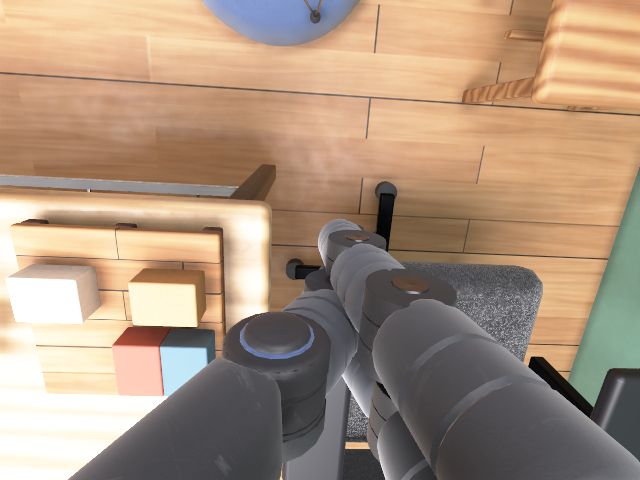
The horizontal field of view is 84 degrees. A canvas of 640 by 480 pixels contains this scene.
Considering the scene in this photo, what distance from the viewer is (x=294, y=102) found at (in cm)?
114.5

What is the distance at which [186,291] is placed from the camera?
429 millimetres

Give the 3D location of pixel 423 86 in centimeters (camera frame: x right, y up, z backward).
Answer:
(33.4, 49.5, -114.5)

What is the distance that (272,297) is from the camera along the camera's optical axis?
53.67 inches

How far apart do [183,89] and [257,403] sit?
4.070 feet

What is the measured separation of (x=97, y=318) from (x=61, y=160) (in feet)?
3.138

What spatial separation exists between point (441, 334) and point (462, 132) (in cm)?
127.3

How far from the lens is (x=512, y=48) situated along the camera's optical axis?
1120mm

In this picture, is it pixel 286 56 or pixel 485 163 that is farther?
pixel 485 163

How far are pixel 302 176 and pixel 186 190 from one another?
1.253ft

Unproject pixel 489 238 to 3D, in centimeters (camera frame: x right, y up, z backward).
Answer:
(63.1, 0.6, -132.1)

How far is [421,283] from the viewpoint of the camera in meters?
0.091

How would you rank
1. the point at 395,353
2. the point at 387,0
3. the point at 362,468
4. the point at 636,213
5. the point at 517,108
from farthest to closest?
the point at 636,213, the point at 517,108, the point at 387,0, the point at 362,468, the point at 395,353

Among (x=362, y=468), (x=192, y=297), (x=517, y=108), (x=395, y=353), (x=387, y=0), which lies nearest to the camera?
(x=395, y=353)

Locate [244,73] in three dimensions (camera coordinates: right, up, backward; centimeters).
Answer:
(-23.7, 52.2, -111.3)

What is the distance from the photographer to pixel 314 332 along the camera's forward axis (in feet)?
0.299

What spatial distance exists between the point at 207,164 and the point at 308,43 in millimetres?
502

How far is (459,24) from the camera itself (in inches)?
43.02

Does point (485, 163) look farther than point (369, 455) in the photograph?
Yes

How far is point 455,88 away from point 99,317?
1161 millimetres

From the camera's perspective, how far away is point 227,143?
3.863ft

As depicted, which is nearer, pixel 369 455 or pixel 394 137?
pixel 369 455

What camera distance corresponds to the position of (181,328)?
49.6 cm
